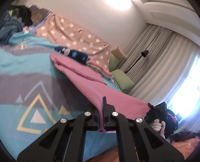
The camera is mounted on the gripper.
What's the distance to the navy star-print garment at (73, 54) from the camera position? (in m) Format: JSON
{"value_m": 0.65}

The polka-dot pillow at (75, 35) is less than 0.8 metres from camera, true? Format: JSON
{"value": false}

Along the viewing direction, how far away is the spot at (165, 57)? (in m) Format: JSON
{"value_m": 1.11}

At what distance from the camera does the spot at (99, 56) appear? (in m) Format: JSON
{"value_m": 1.42}

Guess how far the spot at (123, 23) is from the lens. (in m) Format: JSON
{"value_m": 1.43}

